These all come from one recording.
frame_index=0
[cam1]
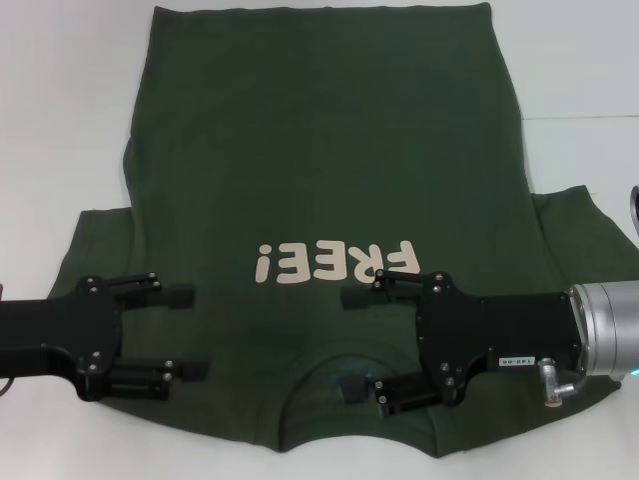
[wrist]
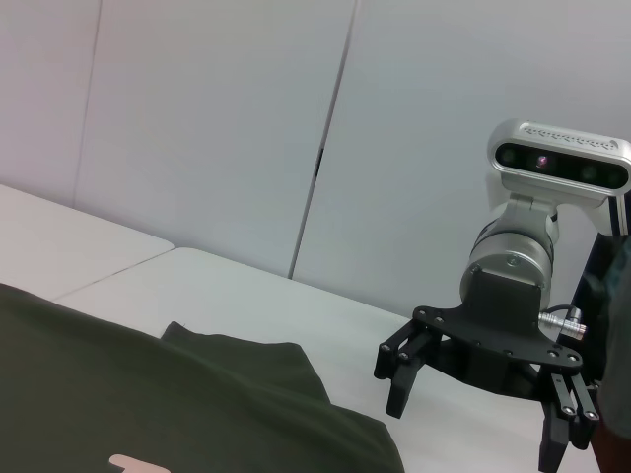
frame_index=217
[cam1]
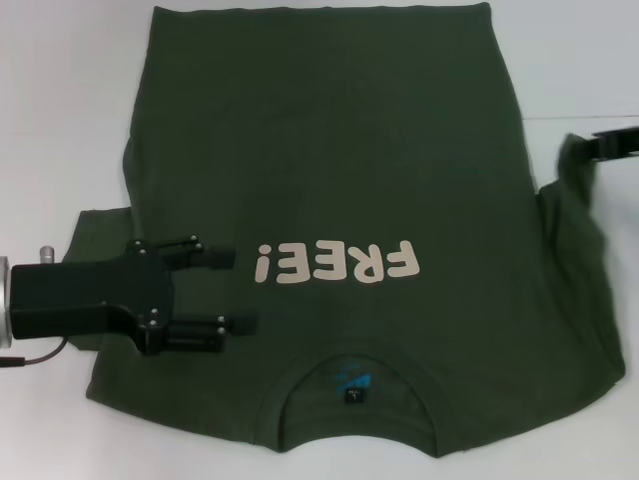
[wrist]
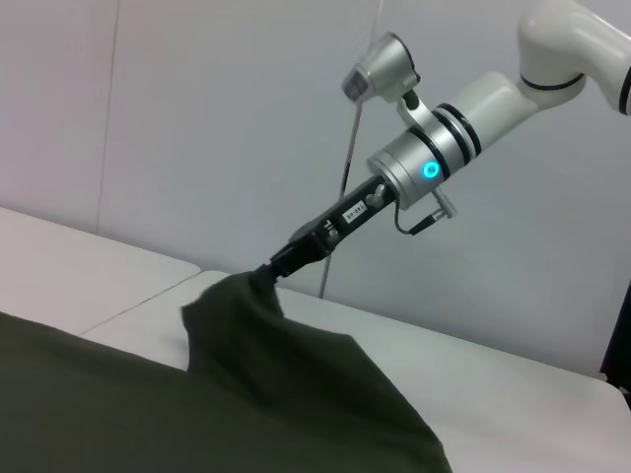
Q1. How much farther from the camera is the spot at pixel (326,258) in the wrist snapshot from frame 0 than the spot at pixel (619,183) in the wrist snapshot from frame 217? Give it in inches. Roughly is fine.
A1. 6 inches

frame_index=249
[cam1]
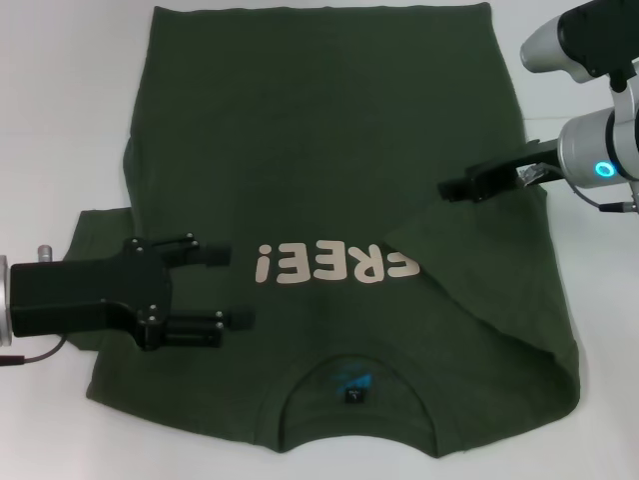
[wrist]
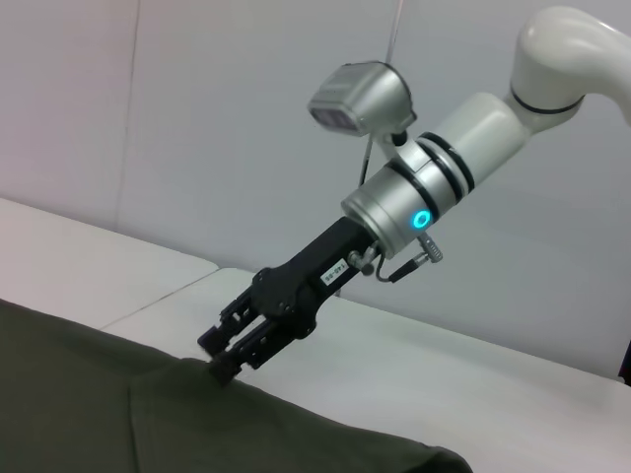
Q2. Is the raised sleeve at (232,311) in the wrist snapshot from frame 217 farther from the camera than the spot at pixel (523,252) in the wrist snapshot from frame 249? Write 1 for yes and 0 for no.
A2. 0

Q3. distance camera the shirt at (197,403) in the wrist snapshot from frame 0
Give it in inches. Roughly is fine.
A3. 21 inches

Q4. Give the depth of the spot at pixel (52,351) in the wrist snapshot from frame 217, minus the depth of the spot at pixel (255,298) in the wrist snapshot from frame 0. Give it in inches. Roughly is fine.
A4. -9 inches

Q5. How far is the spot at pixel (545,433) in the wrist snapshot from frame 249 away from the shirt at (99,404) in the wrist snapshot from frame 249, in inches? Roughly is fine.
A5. 17 inches

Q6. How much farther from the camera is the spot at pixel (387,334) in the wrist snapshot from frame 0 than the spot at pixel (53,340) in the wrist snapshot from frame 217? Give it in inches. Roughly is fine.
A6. 8 inches

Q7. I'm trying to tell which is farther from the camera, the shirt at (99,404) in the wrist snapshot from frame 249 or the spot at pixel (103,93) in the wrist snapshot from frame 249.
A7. The spot at pixel (103,93) in the wrist snapshot from frame 249

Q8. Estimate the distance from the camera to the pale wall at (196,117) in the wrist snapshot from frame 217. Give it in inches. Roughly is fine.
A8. 35 inches

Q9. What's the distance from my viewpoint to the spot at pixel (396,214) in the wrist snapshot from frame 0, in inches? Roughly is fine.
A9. 34 inches

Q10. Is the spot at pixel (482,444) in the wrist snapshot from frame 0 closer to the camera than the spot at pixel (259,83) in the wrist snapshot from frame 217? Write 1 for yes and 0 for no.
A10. 1

